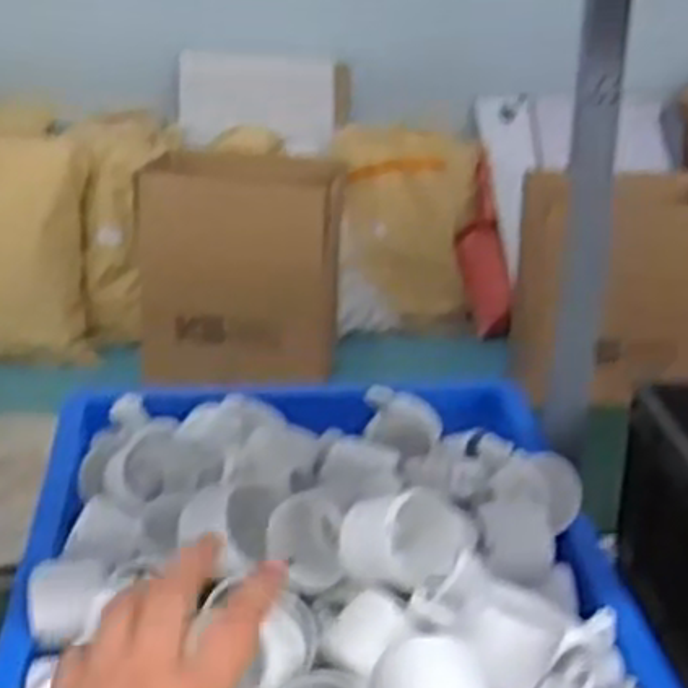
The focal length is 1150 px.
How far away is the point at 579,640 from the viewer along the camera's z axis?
65.8cm

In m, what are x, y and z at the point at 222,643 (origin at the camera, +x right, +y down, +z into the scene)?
(-0.056, 0.138, 0.527)

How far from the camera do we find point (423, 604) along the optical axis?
0.632 m

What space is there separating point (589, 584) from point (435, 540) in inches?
6.57

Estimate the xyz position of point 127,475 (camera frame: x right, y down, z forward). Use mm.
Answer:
(-161, 99, 869)

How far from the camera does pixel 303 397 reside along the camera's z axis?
1040 mm

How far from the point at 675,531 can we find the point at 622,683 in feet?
0.846

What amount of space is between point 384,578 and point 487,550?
0.478 ft

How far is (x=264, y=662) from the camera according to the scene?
586 mm

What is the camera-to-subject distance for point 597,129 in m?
0.895

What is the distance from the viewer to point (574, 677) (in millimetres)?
655

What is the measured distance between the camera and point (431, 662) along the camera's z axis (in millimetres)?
580

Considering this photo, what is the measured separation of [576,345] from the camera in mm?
947

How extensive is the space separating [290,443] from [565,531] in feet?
0.727

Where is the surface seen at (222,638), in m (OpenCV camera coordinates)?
(-0.056, 0.136, 0.530)

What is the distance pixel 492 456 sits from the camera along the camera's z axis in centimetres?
89.0

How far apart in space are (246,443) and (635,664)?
343mm
